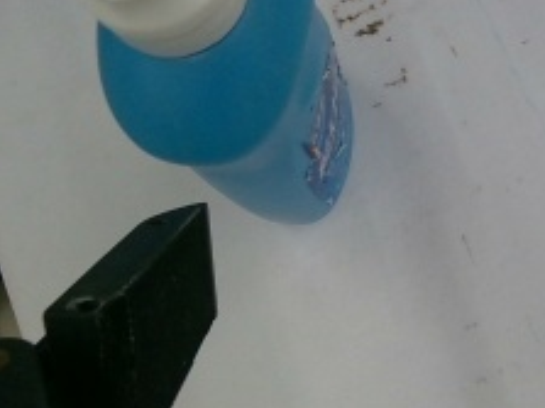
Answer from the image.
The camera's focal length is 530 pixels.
Seen from the camera, the surface at 84,113 lies at a depth of 0.315 meters.
From where the picture was taken, the bottle @ 233,72 is about 0.121 meters away.
distance from the bottle @ 233,72 to the surface at 84,113 is roughly 0.217 meters
Of the surface at 25,120 and the surface at 336,233, nearest the camera position is the surface at 336,233.
As the crow flies, the surface at 516,306 to the surface at 25,120 is 0.286 meters.
Of the surface at 516,306 and the surface at 106,167, the camera is farther from the surface at 106,167.
The distance between the lens and the surface at 316,221 is 0.269 meters.
